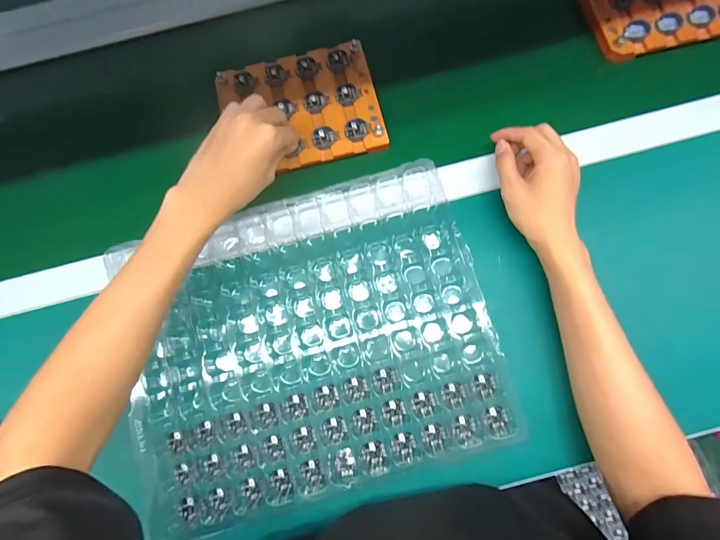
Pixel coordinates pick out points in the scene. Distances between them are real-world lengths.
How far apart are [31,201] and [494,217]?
1.517m

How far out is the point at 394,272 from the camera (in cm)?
40.6

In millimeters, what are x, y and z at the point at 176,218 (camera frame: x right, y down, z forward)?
(-156, -44, 311)

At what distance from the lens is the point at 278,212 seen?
0.415 metres

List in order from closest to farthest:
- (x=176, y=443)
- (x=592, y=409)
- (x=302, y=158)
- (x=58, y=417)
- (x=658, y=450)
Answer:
(x=58, y=417) → (x=658, y=450) → (x=592, y=409) → (x=176, y=443) → (x=302, y=158)

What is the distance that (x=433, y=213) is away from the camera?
0.412 metres

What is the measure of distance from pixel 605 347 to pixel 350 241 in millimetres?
267

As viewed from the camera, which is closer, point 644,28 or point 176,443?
point 176,443

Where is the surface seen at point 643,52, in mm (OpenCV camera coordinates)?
(340, -261, 441)

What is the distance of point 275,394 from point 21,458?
0.185 meters

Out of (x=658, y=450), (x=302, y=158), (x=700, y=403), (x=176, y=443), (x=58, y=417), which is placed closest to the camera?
(x=58, y=417)

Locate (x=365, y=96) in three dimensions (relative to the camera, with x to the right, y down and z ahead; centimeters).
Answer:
(0.7, -21.2, 44.8)

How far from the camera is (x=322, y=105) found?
44.5 cm

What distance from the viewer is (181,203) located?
31.5cm

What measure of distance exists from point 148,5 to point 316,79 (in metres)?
0.684

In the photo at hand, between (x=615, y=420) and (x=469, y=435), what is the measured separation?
12.6 cm

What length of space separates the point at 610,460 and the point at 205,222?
41.0cm

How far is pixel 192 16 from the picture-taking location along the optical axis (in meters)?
0.898

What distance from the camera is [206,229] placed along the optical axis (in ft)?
1.070

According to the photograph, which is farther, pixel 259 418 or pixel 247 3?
pixel 247 3

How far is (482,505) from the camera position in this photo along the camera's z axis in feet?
1.027

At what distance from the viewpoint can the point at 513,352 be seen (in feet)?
1.262
